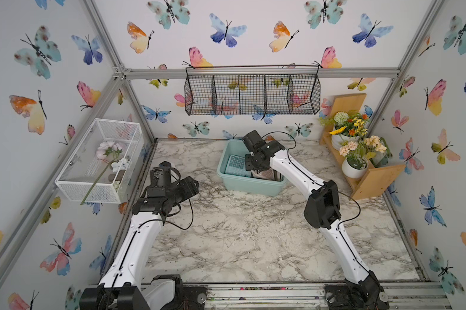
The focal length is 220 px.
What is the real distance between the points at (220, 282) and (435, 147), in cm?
90.5
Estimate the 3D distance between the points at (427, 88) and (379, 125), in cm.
34.0
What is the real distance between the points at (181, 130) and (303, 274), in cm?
91.2
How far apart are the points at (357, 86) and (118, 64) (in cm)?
104.1
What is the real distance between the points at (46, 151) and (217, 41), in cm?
68.3
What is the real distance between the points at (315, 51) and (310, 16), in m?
0.133
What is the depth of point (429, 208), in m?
0.827
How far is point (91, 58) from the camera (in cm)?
81.1
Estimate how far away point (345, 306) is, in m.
0.734
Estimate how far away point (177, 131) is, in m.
1.238
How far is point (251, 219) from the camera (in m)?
0.941
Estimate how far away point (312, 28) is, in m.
0.848
